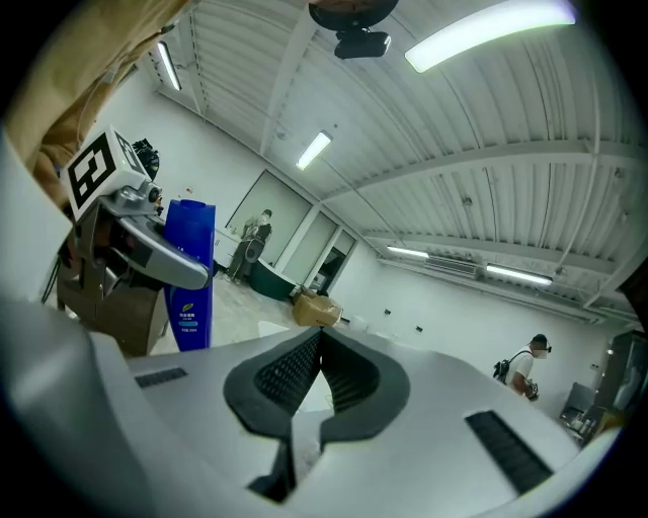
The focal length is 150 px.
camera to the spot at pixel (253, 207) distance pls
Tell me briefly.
Looks like 3.46 meters.
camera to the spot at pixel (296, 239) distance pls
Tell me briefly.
Looks like 3.96 meters.
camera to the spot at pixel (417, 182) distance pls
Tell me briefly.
Looks like 1.88 meters.
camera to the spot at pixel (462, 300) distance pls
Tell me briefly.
Looks like 2.83 meters.
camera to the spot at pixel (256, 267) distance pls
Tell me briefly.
Looks like 3.14 meters.
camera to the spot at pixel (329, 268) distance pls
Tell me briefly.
Looks like 4.71 meters.
